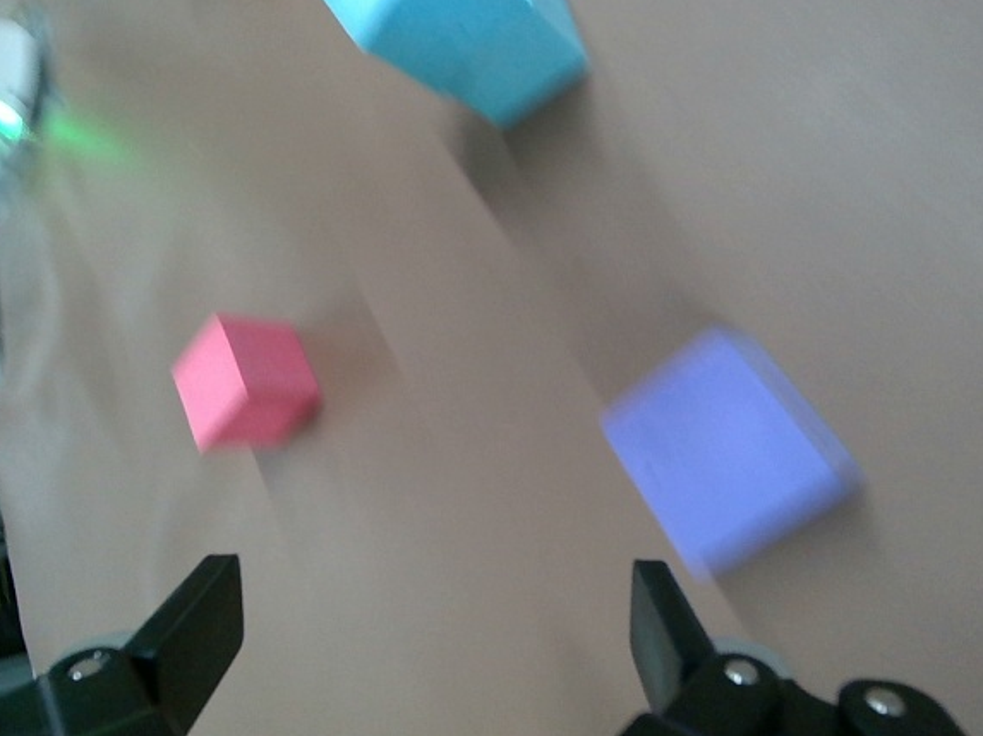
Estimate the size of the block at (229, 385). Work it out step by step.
Physical span ~ 7.9 cm
Endpoints: (182, 401), (305, 360)
Span in the image = sqrt((305 - 182)**2 + (401 - 360)**2) = 130 px
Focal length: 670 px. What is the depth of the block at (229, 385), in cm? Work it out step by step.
Depth = focal length * physical span / span in the image = 670 * 7.9 / 130 = 40.7 cm
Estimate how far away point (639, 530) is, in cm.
30.9
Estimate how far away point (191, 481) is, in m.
0.511
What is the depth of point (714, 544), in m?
0.231
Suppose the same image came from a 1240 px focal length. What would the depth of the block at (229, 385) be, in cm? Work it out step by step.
Depth = focal length * physical span / span in the image = 1240 * 7.9 / 130 = 75.4 cm
